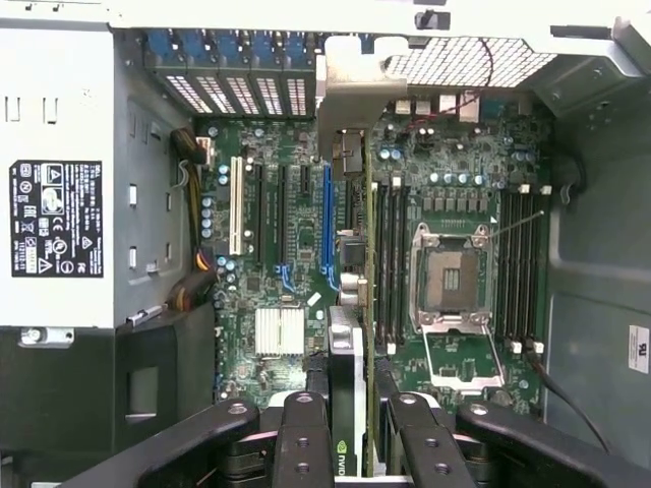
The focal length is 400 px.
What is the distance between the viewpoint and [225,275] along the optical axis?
36.5cm

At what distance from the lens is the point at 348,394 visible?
0.421 feet

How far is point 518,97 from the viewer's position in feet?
1.130

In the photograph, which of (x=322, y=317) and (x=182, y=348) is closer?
(x=182, y=348)

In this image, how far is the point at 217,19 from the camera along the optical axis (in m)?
0.211

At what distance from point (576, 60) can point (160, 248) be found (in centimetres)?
31.4

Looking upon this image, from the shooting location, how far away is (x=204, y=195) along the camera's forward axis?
36.2 cm

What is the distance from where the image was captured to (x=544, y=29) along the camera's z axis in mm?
232

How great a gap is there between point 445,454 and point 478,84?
320 millimetres

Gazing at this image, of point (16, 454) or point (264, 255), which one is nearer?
point (16, 454)

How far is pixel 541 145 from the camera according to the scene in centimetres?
37.0

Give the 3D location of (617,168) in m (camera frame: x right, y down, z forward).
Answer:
(0.217, -0.060, 0.293)

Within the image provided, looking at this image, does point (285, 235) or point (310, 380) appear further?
point (285, 235)

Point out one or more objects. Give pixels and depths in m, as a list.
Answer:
- gpu (347, 346): 0.133 m

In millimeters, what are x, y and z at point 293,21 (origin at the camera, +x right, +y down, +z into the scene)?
(-17, -122, 213)

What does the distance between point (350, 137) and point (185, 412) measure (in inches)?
8.93

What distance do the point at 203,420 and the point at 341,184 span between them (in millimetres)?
290

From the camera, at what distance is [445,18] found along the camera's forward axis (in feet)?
0.706
